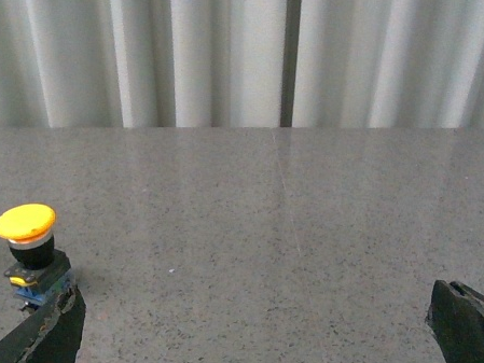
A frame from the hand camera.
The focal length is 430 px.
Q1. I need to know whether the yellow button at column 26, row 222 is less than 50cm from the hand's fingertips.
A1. Yes.

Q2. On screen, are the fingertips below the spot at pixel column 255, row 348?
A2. No.

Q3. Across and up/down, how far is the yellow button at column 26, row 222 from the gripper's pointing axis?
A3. 13.2cm left and 8.8cm down.

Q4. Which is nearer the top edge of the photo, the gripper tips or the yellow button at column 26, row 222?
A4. The yellow button at column 26, row 222.

